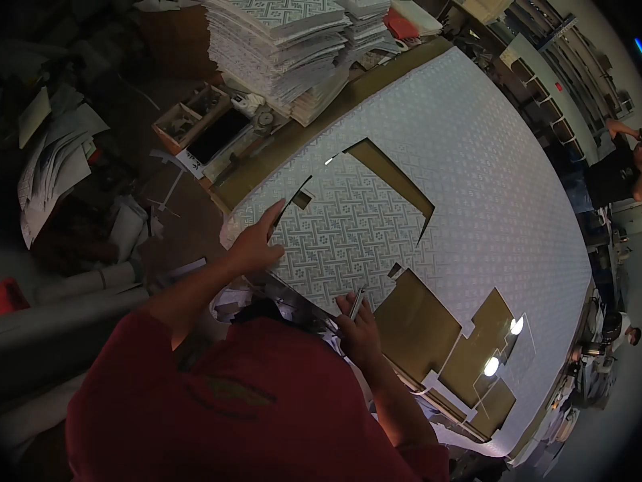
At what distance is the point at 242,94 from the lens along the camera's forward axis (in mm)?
534

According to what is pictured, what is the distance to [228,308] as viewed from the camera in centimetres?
125.7

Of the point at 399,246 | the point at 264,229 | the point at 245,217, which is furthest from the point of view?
the point at 399,246

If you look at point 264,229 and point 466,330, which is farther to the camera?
point 466,330

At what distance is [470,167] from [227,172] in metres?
0.68

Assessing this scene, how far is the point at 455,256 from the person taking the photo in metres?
0.57

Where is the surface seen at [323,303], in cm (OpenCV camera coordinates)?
(0.6, 12.3, 47.7)

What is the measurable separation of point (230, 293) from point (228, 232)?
89.4cm

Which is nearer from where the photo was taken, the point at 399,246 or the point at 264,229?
the point at 264,229

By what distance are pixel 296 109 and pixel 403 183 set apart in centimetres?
31.1

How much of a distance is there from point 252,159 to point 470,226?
59.8 centimetres

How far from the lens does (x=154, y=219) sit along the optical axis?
1283 millimetres

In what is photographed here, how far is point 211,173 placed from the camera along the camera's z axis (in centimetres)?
50.5

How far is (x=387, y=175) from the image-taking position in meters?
0.56

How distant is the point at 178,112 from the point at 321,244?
51.3cm

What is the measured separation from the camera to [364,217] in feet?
1.74

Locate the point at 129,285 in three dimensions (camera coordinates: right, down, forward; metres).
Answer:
(-1.119, 0.271, 1.106)

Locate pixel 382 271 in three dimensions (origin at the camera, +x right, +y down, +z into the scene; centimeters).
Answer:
(13.4, 6.6, 52.1)

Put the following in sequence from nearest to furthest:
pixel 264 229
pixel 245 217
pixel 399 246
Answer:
pixel 264 229
pixel 245 217
pixel 399 246

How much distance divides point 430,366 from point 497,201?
0.54 m

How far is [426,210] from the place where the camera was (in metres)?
0.57

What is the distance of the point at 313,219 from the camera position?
503 millimetres
